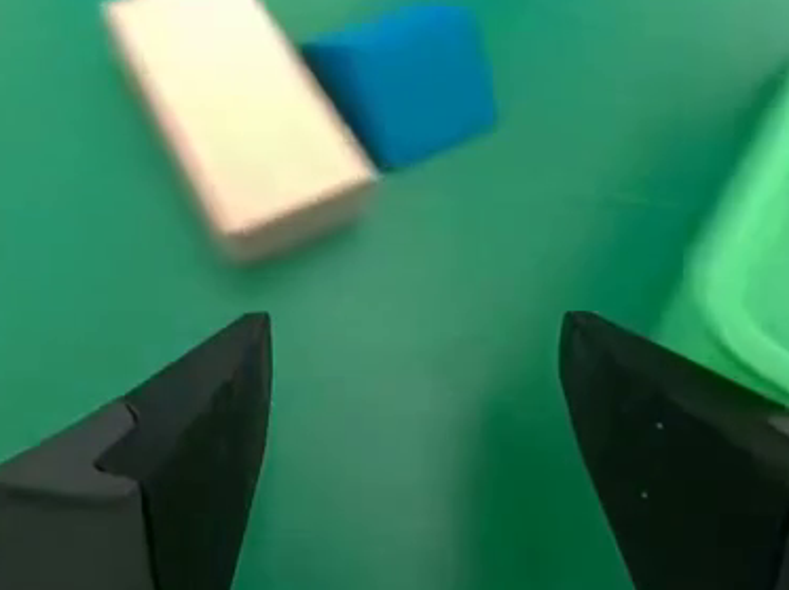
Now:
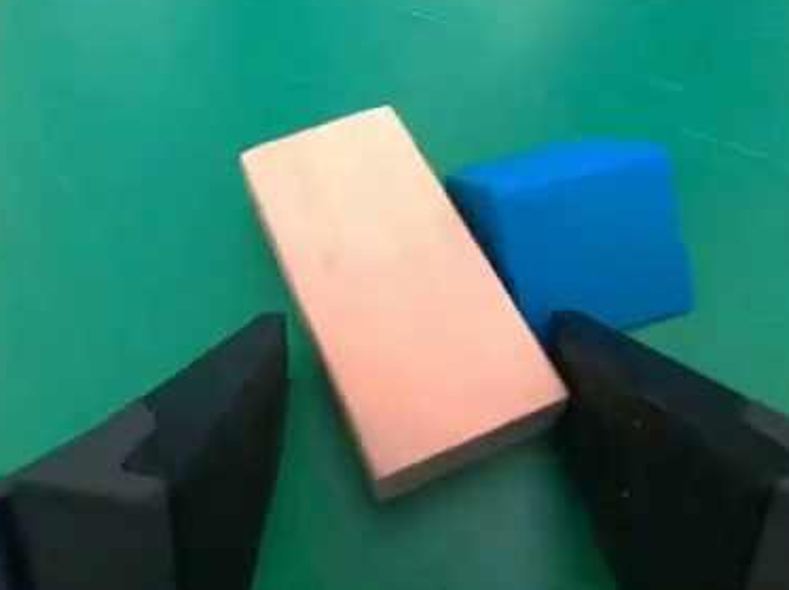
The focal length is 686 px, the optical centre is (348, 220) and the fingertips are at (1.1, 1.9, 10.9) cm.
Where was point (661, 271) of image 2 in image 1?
[471, 101]
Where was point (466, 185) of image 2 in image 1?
[316, 47]
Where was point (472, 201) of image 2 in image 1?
[321, 58]
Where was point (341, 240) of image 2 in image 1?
[200, 62]
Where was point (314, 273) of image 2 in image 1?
[178, 86]
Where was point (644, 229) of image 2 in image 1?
[458, 67]
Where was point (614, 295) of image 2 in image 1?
[436, 122]
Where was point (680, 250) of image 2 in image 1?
[486, 84]
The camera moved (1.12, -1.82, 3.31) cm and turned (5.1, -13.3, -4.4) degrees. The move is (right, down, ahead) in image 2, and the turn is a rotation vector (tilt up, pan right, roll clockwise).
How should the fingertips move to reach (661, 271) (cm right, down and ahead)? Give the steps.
Same point in image 1: (471, 101)
Lens distortion: small
Corrected for the turn = (471, 101) rotated by (-5.1, 13.3, 4.4) degrees = (650, 174)
Disparity in y = 174 - 271 = -97 px
Pixels from centre = 174 - 220 = -46 px
Depth = (focal length * move down - pixels from centre * move ahead) / disparity = (686 * (-1.82) - (-46) * 3.31) / (-97) = (-1248.52 - (-152.26)) / (-97) = -1096.26 / (-97) = 11.3 cm
Right of the camera = (x - centre x) * depth / focal length = (661 - 348) * 11.3 / 686 = 5.2 cm
Down from the camera = (y - centre y) * depth / focal length = (271 - 220) * 11.3 / 686 = 0.8 cm
Offset = (right, down, depth) - fingertips = (5.2, 0.8, 11.3) - (1.1, 1.9, 10.9) = (4.1, -1.1, 0.4) cm
Is that point where the fingertips would close? maybe
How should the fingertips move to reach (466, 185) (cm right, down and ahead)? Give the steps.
Same point in image 1: (316, 47)
Lens distortion: small
Corrected for the turn = (316, 47) rotated by (-5.1, 13.3, 4.4) degrees = (487, 113)
Disparity in y = 113 - 185 = -72 px
Pixels from centre = 113 - 220 = -107 px
Depth = (focal length * move down - pixels from centre * move ahead) / disparity = (686 * (-1.82) - (-107) * 3.31) / (-72) = (-1248.52 - (-354.17)) / (-72) = -894.35 / (-72) = 12.4 cm
Right of the camera = (x - centre x) * depth / focal length = (466 - 348) * 12.4 / 686 = 2.1 cm
Down from the camera = (y - centre y) * depth / focal length = (185 - 220) * 12.4 / 686 = -0.6 cm
Offset = (right, down, depth) - fingertips = (2.1, -0.6, 12.4) - (1.1, 1.9, 10.9) = (1.0, -2.5, 1.5) cm
Is that point where the fingertips would close? no
